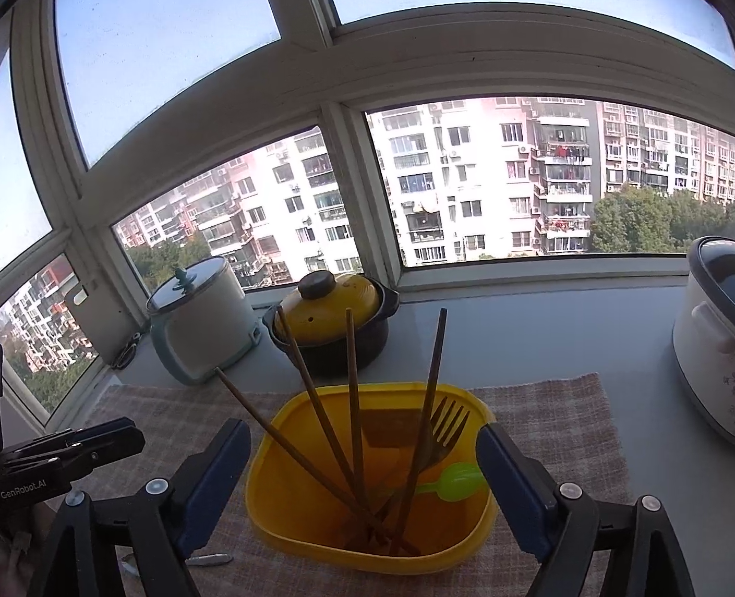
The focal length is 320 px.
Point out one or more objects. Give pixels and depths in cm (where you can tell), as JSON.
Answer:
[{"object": "rice cooker", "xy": [729, 346]}, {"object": "yellow tub", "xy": [374, 492]}, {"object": "green spoon", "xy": [455, 485], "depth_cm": 15.5}, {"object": "fork", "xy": [444, 430], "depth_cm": 19.6}]

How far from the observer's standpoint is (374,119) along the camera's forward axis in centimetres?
43.3

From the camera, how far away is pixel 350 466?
0.229 meters

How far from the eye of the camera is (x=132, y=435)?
156mm

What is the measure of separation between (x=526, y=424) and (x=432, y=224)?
13.75 inches

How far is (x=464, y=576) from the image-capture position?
0.178 meters

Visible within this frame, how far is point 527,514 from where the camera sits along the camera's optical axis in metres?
0.063

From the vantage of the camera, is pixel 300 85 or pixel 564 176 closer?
pixel 300 85

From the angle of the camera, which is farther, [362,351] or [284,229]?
[284,229]

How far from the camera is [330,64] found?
0.343 m

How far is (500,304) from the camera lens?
1.554ft

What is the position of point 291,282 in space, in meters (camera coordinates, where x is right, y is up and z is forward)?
(-0.155, 0.035, 0.648)

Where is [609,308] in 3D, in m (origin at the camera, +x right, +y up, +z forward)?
(0.378, -0.004, 0.398)

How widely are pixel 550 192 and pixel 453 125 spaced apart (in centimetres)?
18.8

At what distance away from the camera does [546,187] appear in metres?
0.442

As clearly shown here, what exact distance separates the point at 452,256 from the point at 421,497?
1.328 ft

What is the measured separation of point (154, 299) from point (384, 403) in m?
0.470
